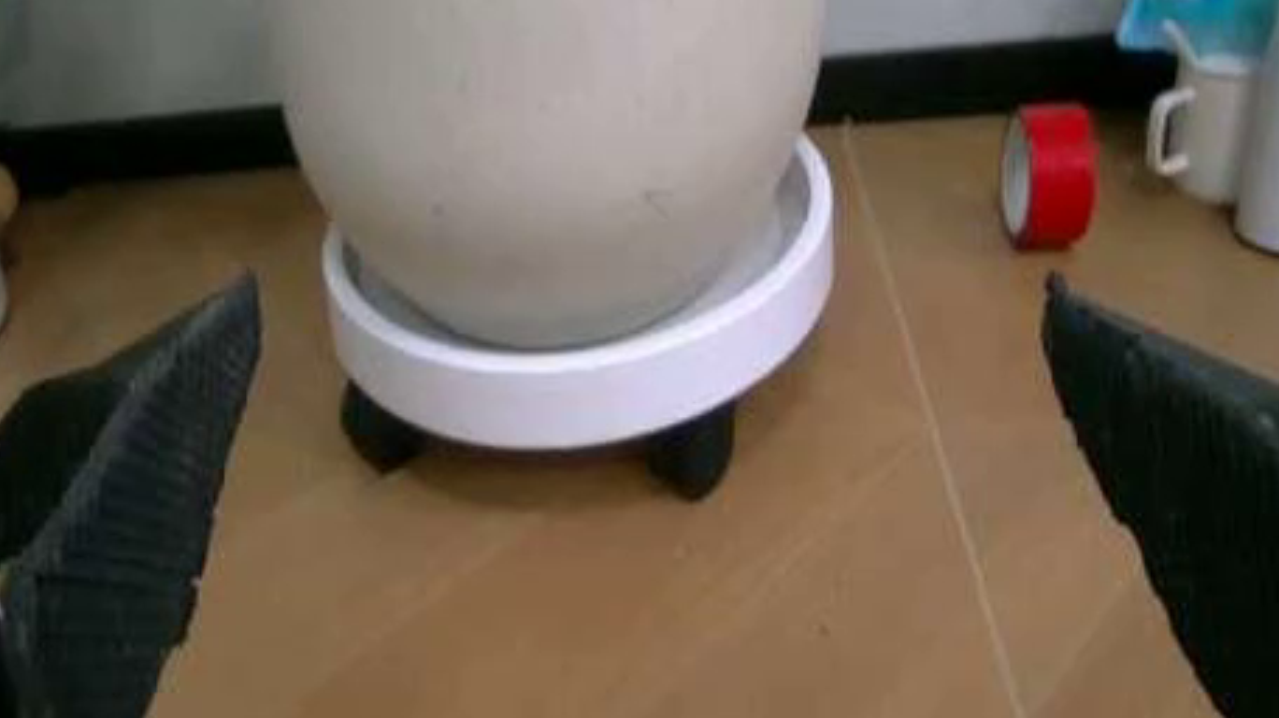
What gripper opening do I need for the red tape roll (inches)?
3.1 inches.
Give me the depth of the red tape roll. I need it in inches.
29.4 inches.
